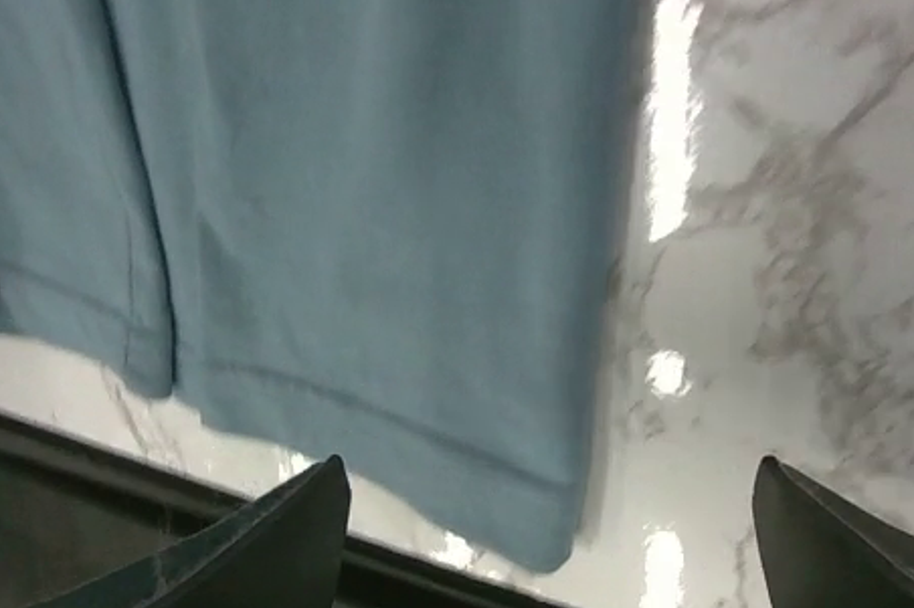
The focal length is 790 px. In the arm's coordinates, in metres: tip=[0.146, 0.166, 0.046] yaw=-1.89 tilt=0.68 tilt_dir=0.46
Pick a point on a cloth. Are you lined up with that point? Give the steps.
Cloth: pixel (271, 150)
Spot straight below the gripper: (628, 405)
Error right in the image ~ -0.098 m
Error up in the image ~ 0.051 m
Image right, in the arm's axes = (cos(yaw), sin(yaw)) = (cos(-1.89), sin(-1.89)) = (-0.314, -0.949)
Image up, in the arm's axes = (-sin(yaw), cos(yaw)) = (0.949, -0.314)
Move = error right * image right + error up * image up = -0.098 * (-0.314, -0.949) + 0.051 * (0.949, -0.314) = (0.079, 0.077) m
Goal = tip + move = (0.146, 0.166) + (0.079, 0.077) = (0.225, 0.243) m
Length of the move = sqrt(0.079**2 + 0.077**2) = 0.110 m
Lined up (within 0.02 m)? 0.110 >= 0.02, so no
